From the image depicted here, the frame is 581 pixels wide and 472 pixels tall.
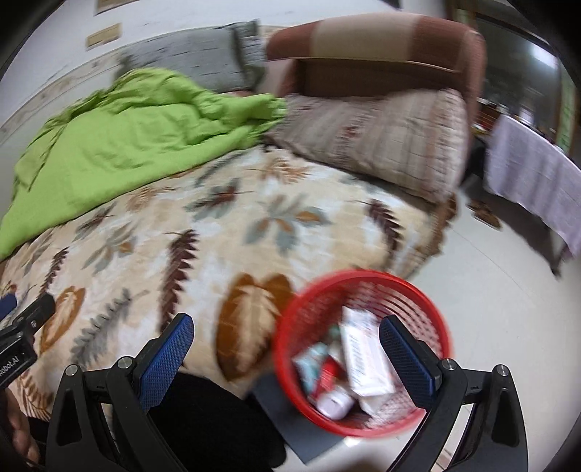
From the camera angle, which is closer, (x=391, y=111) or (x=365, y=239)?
(x=365, y=239)

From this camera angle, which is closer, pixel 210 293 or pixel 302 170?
pixel 210 293

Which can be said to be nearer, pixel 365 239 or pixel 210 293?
pixel 210 293

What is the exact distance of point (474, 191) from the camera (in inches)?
50.70

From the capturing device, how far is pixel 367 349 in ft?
0.832

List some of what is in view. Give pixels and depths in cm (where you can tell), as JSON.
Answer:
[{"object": "trash", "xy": [365, 359], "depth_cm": 24.3}, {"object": "red mesh basket", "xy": [363, 279]}, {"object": "bed", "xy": [203, 232], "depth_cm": 36.9}, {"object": "floor", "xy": [500, 290]}]

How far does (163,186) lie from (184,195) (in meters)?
0.114

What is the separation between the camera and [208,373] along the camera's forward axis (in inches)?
9.04

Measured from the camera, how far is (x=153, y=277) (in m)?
0.295

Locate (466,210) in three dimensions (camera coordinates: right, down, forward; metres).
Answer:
(1.226, -0.275, 1.134)

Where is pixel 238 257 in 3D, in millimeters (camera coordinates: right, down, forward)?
(-70, 10, 320)

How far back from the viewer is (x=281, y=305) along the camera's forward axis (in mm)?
279

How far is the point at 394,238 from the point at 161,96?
2.923 feet

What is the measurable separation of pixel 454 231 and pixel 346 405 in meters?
1.225

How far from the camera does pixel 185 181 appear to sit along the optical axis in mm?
544

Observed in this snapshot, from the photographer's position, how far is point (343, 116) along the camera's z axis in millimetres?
564

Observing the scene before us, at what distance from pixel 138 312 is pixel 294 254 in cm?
24.3

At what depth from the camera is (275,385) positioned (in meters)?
0.332
